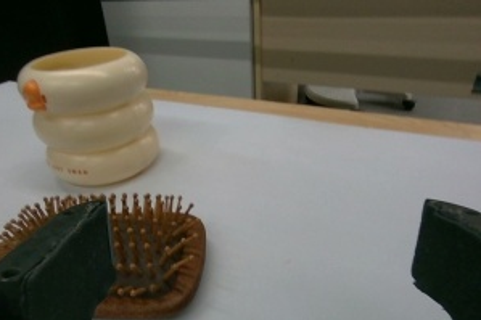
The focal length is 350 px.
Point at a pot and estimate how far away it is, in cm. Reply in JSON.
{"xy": [92, 114], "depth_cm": 27.0}
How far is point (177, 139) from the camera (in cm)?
37.6
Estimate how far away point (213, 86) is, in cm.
159.1
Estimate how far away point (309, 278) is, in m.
0.21
